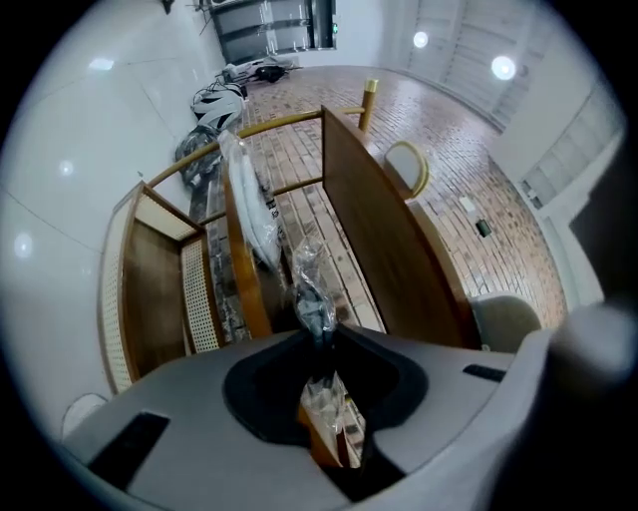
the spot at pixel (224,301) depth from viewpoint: 18.3in
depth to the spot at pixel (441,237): 21.6in
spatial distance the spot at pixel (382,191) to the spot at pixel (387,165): 1.5in
